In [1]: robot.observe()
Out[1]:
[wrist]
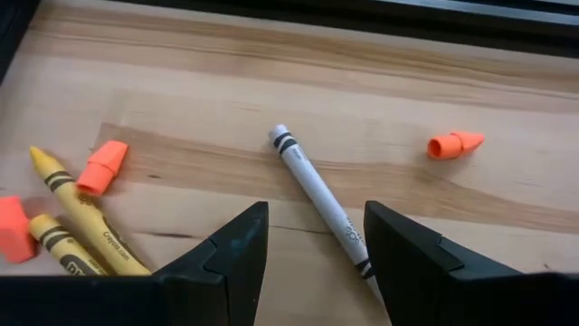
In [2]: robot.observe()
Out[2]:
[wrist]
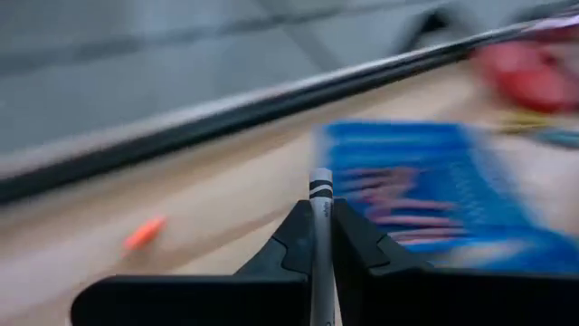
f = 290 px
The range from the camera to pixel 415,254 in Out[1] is 7.1 centimetres.
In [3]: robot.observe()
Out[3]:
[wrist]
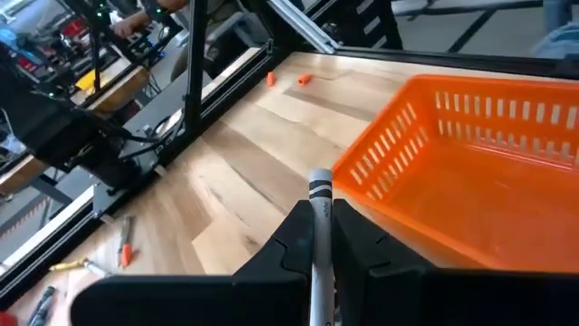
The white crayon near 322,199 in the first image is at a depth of 12.1 centimetres.
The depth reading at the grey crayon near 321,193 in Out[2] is 10.4 centimetres.
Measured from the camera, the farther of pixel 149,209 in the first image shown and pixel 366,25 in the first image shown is pixel 366,25 in the first image shown.
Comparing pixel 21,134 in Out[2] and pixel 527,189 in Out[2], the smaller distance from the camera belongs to pixel 527,189 in Out[2].
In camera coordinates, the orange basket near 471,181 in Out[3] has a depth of 20.6 centimetres.
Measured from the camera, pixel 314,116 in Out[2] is 31.8 centimetres away.
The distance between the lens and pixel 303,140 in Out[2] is 29.8 centimetres.
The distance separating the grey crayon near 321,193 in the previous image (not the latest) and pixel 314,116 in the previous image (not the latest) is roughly 22.4 centimetres.
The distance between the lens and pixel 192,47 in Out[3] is 43.9 centimetres.
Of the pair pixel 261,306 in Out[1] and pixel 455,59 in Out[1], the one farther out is pixel 455,59 in Out[1].
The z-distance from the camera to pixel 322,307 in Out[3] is 8.5 centimetres.
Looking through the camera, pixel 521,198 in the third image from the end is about 13.2 centimetres away.
